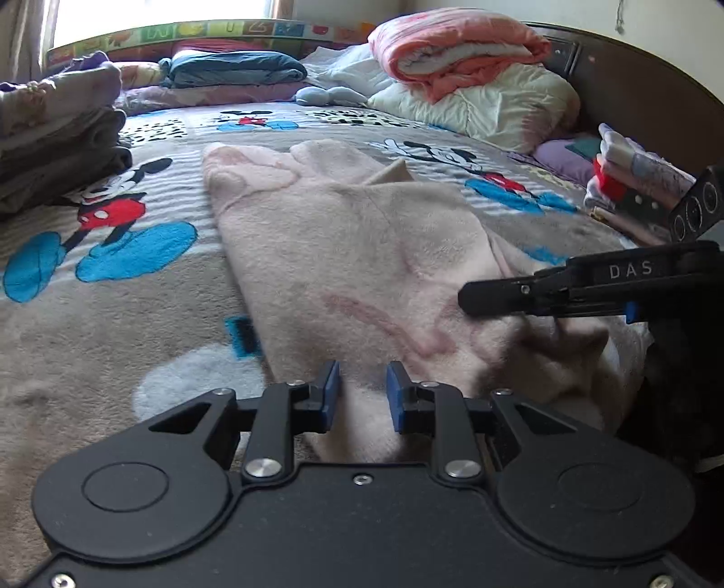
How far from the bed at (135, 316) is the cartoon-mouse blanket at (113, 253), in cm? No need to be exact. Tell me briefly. Around 9 centimetres.
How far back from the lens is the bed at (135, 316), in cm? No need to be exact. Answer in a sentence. The depth is 17 centimetres.
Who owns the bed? Can't tell from the photo.
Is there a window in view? Yes, part of a bright window is visible at the back.
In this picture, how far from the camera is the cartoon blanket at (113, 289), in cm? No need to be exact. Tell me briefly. 19 centimetres or so.
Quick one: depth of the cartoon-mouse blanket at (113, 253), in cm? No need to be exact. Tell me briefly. Looks like 22 centimetres.
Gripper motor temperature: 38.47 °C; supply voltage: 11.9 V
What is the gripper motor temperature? The gripper motor temperature is 38.47 °C.
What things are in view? A bed with a cartoon-mouse blanket, a crumpled pinkish-beige cloth, piles of folded fabric, a rolled pink quilt, a headboard, a window and black gripper parts.
